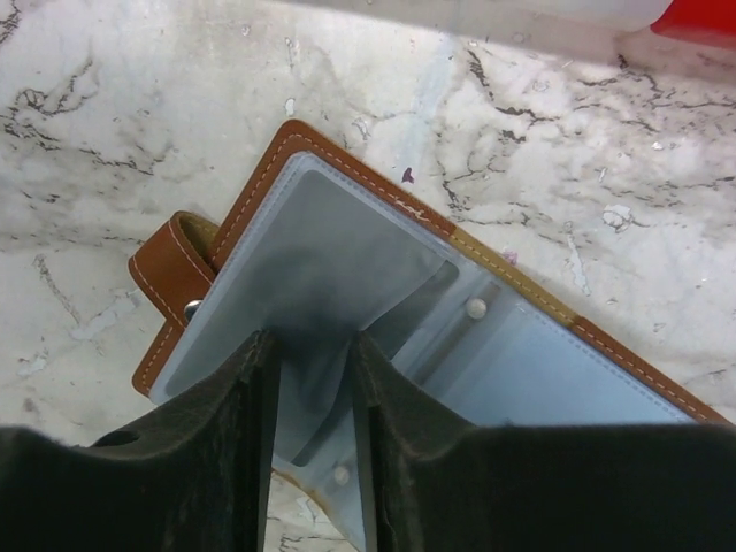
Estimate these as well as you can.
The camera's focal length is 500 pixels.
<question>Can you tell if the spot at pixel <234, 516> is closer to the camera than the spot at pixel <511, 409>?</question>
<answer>yes</answer>
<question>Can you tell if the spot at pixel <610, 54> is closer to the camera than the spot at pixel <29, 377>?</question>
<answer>yes</answer>
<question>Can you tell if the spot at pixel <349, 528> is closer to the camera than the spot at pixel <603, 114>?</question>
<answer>no</answer>
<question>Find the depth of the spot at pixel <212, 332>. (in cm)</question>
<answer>14.6</answer>
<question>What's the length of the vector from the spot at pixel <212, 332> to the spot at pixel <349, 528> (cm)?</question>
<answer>8.9</answer>
